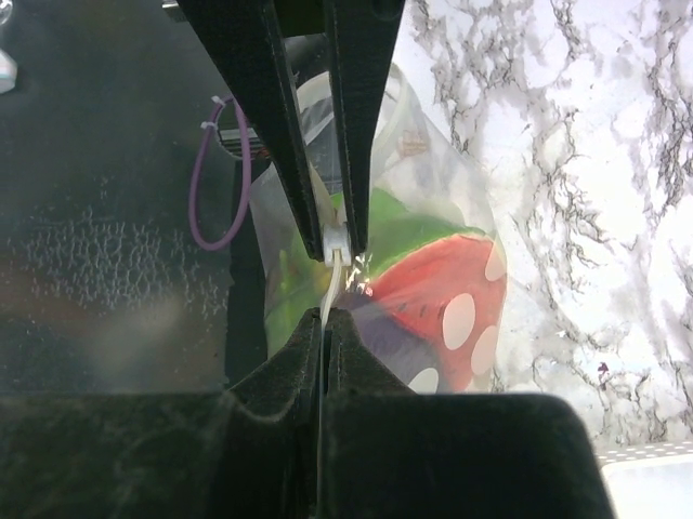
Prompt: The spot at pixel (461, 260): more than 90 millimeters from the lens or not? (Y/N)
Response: Y

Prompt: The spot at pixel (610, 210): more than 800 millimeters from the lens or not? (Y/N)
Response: N

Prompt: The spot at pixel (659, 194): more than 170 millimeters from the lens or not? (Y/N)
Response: Y

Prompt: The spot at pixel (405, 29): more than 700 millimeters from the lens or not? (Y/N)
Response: N

